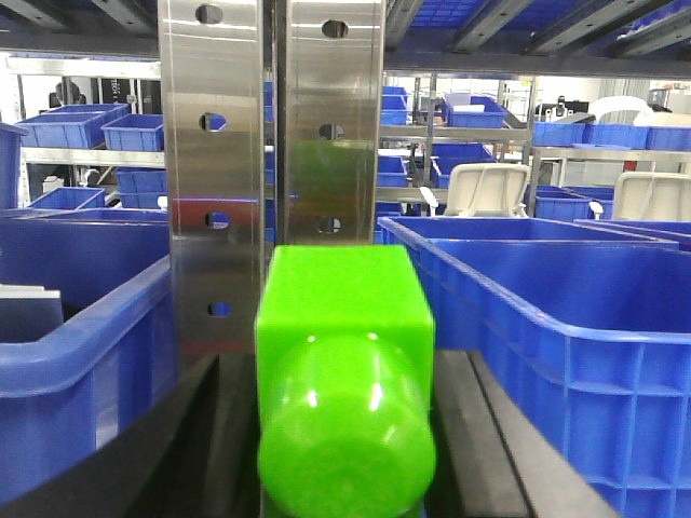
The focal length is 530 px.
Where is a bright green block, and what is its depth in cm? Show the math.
Position in the image: (346, 325)
Opposite edges: (257, 382), (432, 380)
Apparent size = sqrt((432 - 257)^2 + (382 - 380)^2) = 175 px
True size: about 3.1 cm
Depth = focal length * true size / apparent size = 530 * 3.1 / 175 = 9.4 cm
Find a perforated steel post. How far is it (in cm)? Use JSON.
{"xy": [243, 162], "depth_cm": 25.2}
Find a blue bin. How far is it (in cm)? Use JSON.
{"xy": [561, 325], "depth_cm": 27.0}
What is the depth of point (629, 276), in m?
0.66
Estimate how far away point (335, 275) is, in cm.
10.8
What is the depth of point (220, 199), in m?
0.26
